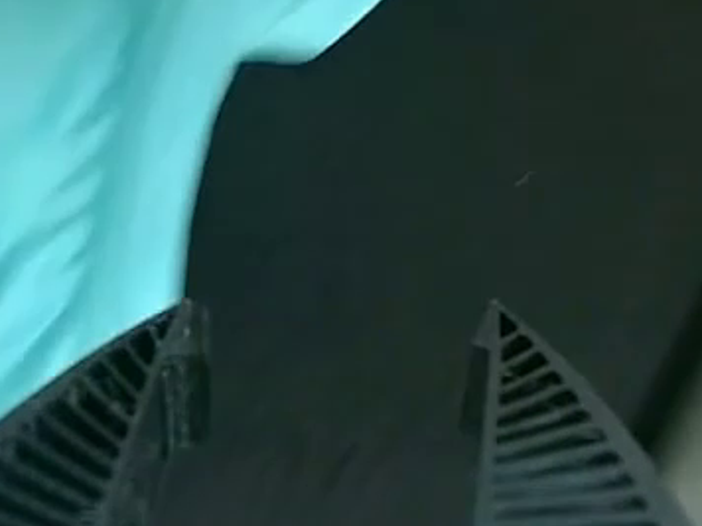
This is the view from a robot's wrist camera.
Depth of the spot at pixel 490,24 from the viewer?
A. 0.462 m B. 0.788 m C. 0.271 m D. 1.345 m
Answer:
C.
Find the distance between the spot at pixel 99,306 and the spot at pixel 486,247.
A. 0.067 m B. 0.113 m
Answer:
B.
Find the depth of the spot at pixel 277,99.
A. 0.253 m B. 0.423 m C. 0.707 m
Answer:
A.
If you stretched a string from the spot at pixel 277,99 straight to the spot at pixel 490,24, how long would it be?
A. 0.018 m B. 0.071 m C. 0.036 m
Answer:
B.
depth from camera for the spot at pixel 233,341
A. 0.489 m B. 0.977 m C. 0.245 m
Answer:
C.
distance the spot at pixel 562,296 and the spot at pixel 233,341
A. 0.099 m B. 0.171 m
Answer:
A.
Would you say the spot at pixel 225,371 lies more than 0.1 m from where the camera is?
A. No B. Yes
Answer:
B.
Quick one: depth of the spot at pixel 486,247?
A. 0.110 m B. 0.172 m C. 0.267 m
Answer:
C.
